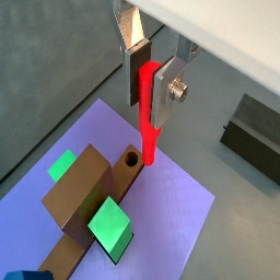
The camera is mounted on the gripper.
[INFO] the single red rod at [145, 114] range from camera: 0.149 m
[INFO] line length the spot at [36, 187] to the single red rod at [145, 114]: 0.190 m
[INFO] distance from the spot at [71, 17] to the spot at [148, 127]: 0.319 m
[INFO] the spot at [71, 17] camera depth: 0.366 m
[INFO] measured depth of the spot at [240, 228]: 0.265 m
